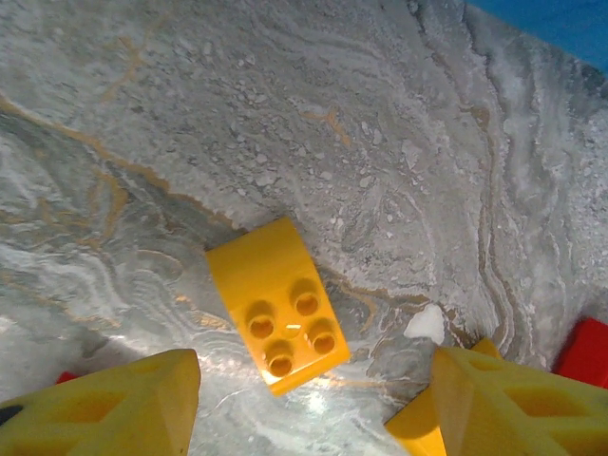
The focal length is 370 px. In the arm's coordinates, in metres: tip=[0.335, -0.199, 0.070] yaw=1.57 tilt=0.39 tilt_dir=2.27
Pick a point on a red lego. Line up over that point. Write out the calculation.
Red lego: at (583, 358)
Going straight down, the gripper lands at: (284, 316)
Error right in the image: about 0.149 m
Error up in the image: about -0.046 m
Image right, in the arm's axes = (cos(yaw), sin(yaw)) = (cos(1.57), sin(1.57)) = (0.001, 1.000)
Image up, in the arm's axes = (-sin(yaw), cos(yaw)) = (-1.000, 0.001)
Move = error right * image right + error up * image up = 0.149 * (0.001, 1.000) + (-0.046) * (-1.000, 0.001) = (0.046, 0.149) m
Goal = tip + move = (0.335, -0.199) + (0.046, 0.149) = (0.381, -0.050) m
Length of the move = sqrt(0.046^2 + 0.149^2) = 0.156 m
Lined up before moving (within 0.02 m)? 0.156 >= 0.02, so no
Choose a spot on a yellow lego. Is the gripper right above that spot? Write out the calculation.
Yellow lego: at (273, 294)
Going straight down, the gripper lands at: (284, 316)
Error right in the image: about -0.004 m
Error up in the image: about 0.008 m
Image right, in the arm's axes = (cos(yaw), sin(yaw)) = (cos(1.57), sin(1.57)) = (0.001, 1.000)
Image up, in the arm's axes = (-sin(yaw), cos(yaw)) = (-1.000, 0.001)
Move = error right * image right + error up * image up = -0.004 * (0.001, 1.000) + 0.008 * (-1.000, 0.001) = (-0.008, -0.004) m
Goal = tip + move = (0.335, -0.199) + (-0.008, -0.004) = (0.327, -0.203) m
Length of the move = sqrt((-0.008)^2 + (-0.004)^2) = 0.009 m
Lined up (within 0.02 m)? 0.009 < 0.02, so yes
